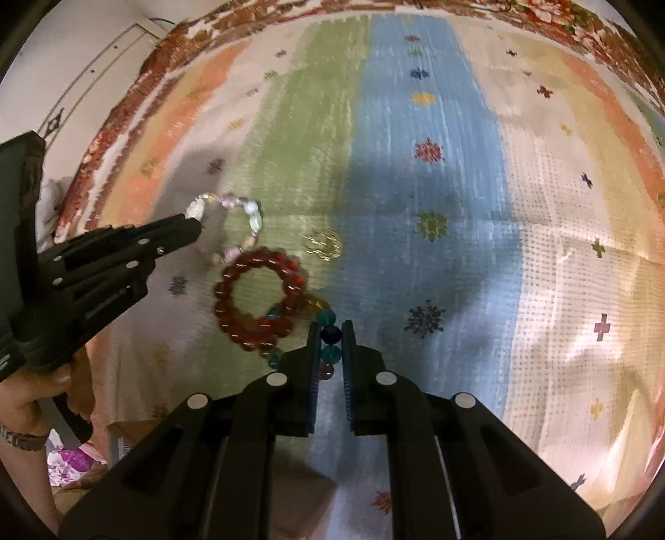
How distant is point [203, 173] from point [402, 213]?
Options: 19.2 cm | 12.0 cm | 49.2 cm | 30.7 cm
19.2 cm
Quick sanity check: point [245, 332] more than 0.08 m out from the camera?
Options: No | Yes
Yes
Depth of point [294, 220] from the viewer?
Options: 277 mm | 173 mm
173 mm
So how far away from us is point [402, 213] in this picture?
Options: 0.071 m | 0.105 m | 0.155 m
0.155 m
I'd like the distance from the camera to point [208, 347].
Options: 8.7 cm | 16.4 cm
16.4 cm
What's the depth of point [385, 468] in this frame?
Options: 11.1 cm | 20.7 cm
11.1 cm
